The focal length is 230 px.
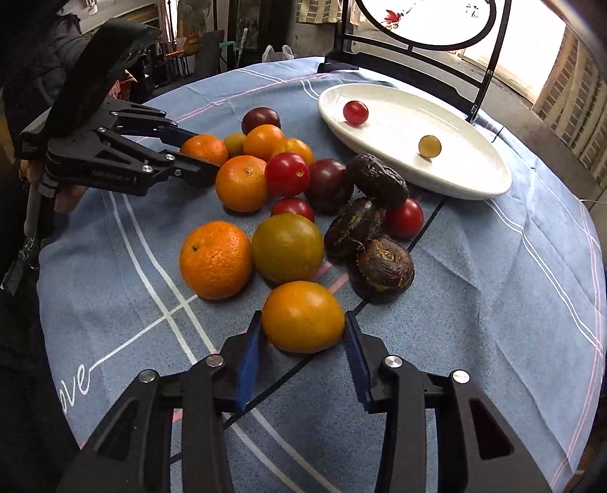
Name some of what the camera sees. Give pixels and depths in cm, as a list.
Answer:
- smooth yellow-orange fruit [304,322]: 9.8 cm

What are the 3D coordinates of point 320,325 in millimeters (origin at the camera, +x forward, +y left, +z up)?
(99, -7, -29)

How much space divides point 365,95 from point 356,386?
0.359 meters

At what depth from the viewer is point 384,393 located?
2.57 inches

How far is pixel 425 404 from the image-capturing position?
0.206 feet

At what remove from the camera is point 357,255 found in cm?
13.5

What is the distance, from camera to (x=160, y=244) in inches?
5.77

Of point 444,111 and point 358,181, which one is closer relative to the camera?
point 358,181

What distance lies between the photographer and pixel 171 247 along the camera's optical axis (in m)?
0.146

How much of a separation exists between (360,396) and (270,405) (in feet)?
0.174

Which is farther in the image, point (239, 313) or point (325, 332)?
point (239, 313)

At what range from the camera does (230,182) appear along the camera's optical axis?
0.147 m

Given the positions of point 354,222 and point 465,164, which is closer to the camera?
point 354,222

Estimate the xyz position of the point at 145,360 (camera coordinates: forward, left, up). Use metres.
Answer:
(0.102, 0.093, -0.059)

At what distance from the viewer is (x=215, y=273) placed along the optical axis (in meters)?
0.109

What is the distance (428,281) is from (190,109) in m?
0.384

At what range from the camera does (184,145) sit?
0.164 m

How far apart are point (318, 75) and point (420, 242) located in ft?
1.383
